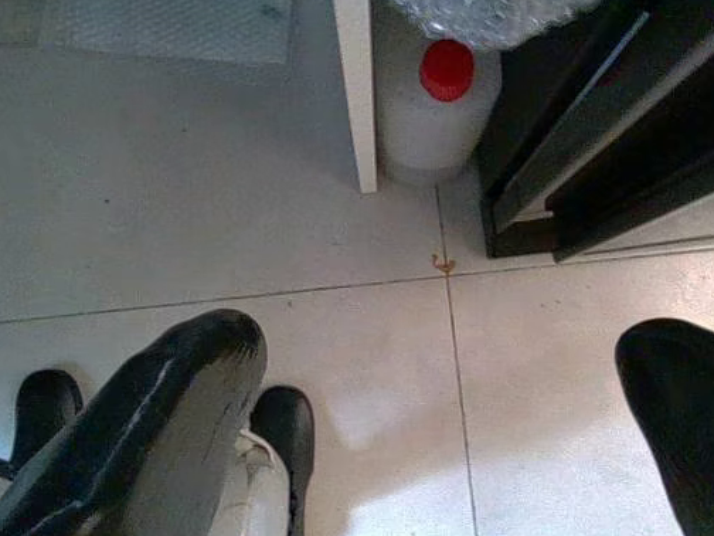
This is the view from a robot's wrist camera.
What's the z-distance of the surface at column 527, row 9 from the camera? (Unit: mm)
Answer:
about 218 mm
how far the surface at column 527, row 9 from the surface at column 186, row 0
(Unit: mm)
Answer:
about 598 mm
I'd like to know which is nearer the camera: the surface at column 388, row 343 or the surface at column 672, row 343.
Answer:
the surface at column 672, row 343
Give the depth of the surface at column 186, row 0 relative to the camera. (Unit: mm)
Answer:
about 704 mm
